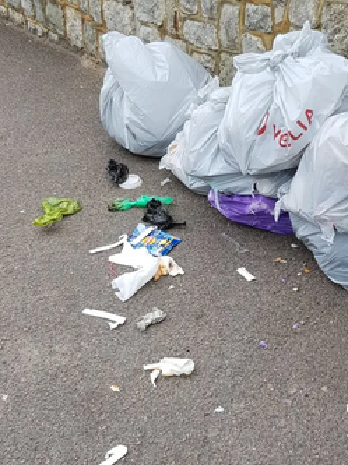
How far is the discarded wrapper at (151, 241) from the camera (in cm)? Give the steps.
Edge pixels: (133, 230), (175, 247)
Actual span: about 20.9 cm
Apparent span = sqrt((175 - 133)^2 + (247 - 230)^2) = 45 px
Focal length: about 710 px
Distance = focal length * actual span / apparent span = 710 * 20.9 / 45 = 329.8 cm
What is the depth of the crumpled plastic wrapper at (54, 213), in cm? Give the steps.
Edge pixels: (32, 223), (79, 202)
Actual span: about 25.7 cm
Apparent span = sqrt((79 - 32)^2 + (223 - 202)^2) = 51 px
Distance = focal length * actual span / apparent span = 710 * 25.7 / 51 = 357.8 cm
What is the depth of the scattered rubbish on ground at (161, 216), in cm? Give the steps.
Edge pixels: (151, 199), (184, 226)
Actual span: about 20.7 cm
Apparent span = sqrt((184 - 151)^2 + (226 - 199)^2) = 43 px
Distance = focal length * actual span / apparent span = 710 * 20.7 / 43 = 341.8 cm
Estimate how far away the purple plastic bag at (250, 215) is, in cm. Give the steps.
Edge pixels: (208, 199), (290, 219)
Actual span: about 39.0 cm
Apparent span = sqrt((290 - 208)^2 + (219 - 199)^2) = 84 px
Distance = focal length * actual span / apparent span = 710 * 39.0 / 84 = 329.6 cm
